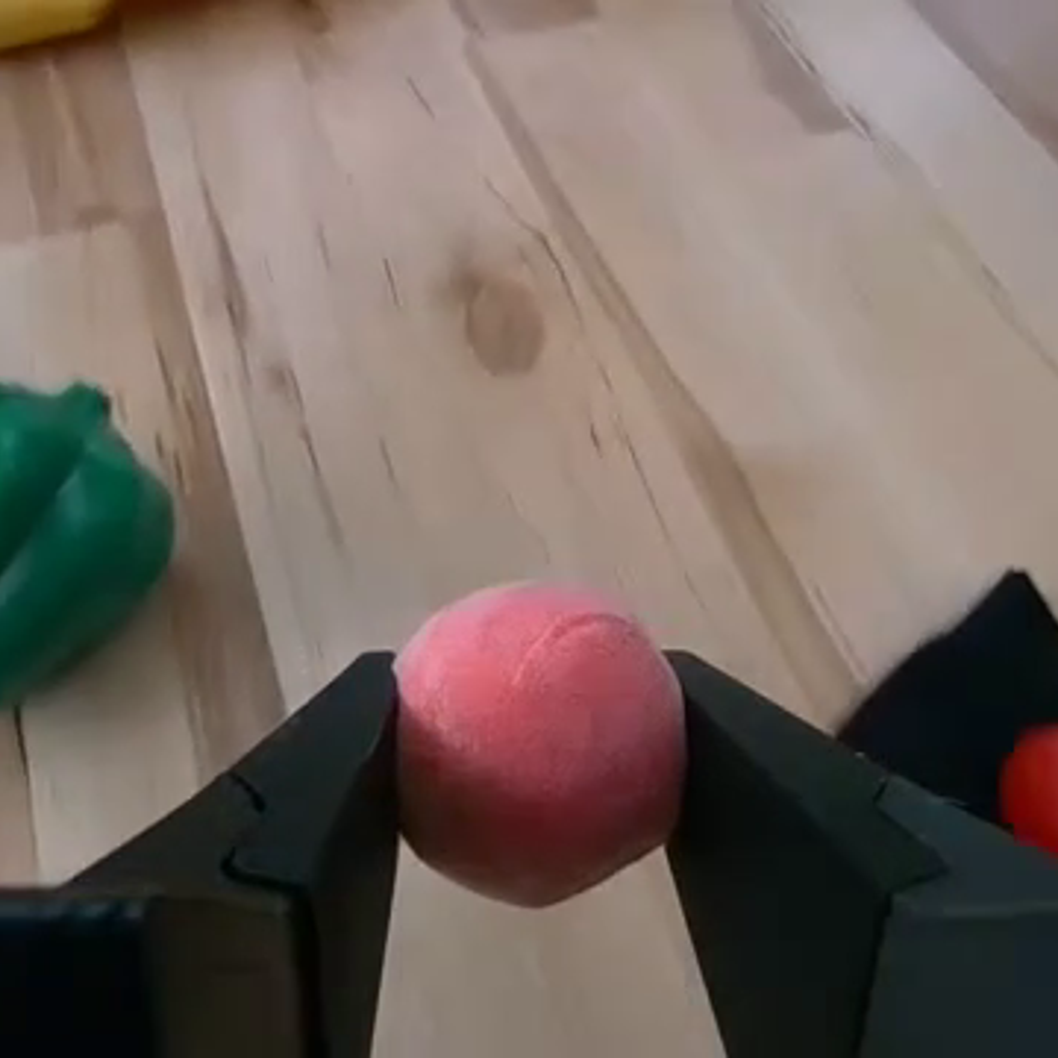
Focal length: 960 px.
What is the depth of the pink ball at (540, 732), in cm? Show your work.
Physical span ≈ 3.1 cm
Endpoints: (537, 585), (545, 905)
Span in pixels = √((545 − 537)² + (905 − 585)²) = 320 px
Distance = focal length × physical span / span in pixels = 960 × 3.1 / 320 = 9.3 cm
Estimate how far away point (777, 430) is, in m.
0.20
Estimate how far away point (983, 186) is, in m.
0.23
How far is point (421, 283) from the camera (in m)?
0.22
